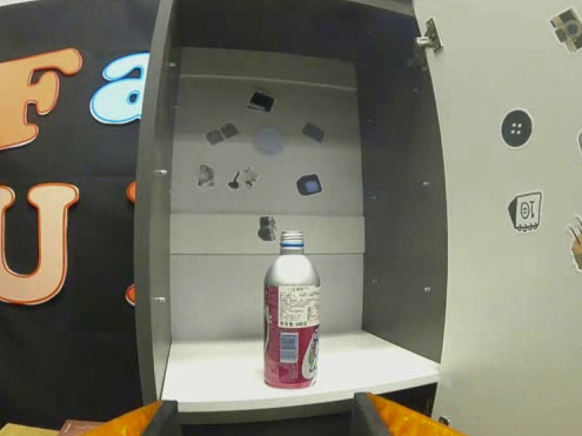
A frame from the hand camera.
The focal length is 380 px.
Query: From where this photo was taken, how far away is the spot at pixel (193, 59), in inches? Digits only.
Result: 26.3
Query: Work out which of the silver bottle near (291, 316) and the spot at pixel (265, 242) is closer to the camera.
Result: silver bottle near (291, 316)
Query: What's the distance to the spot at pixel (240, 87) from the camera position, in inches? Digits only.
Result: 26.8
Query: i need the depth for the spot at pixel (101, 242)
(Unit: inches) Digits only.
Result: 28.2
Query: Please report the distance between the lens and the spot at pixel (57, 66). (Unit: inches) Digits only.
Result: 29.0
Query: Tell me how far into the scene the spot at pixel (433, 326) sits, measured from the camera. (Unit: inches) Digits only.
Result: 18.0
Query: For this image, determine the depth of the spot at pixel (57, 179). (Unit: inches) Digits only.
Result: 28.0
